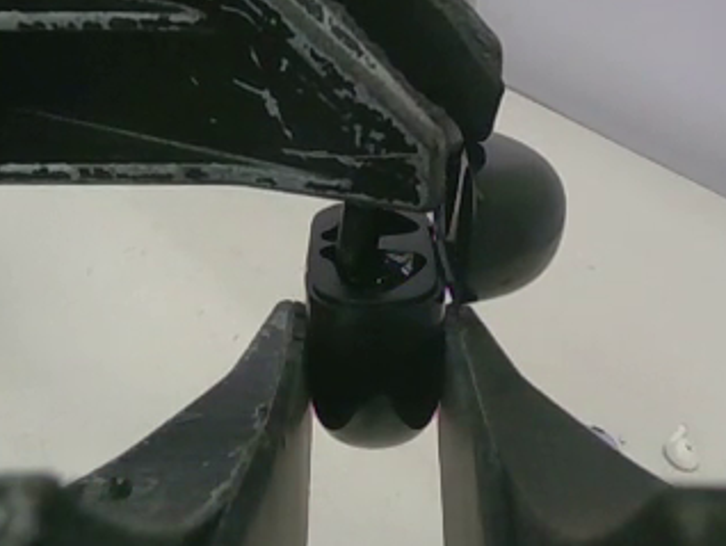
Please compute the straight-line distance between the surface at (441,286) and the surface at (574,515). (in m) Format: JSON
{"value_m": 0.060}
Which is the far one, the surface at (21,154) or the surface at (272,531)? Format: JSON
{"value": "surface at (21,154)"}
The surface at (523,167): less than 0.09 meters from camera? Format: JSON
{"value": false}
